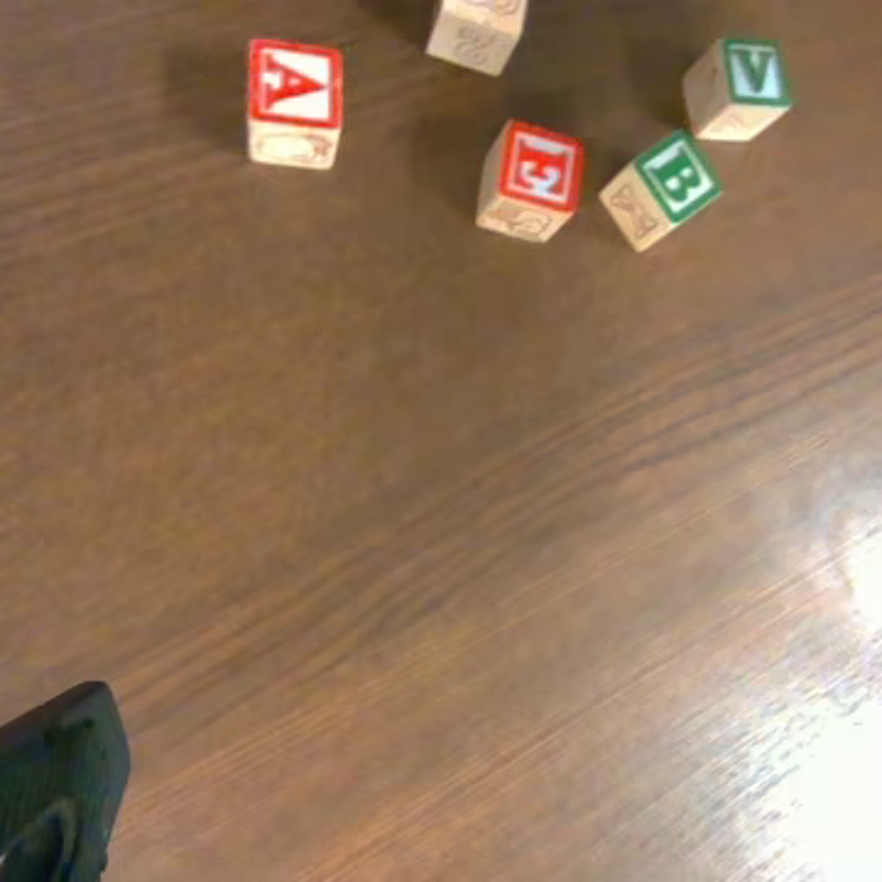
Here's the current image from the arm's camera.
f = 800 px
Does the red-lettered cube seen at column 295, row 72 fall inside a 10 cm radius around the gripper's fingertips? no
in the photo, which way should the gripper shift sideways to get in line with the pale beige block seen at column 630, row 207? right
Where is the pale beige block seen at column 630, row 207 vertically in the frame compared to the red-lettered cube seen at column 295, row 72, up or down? down
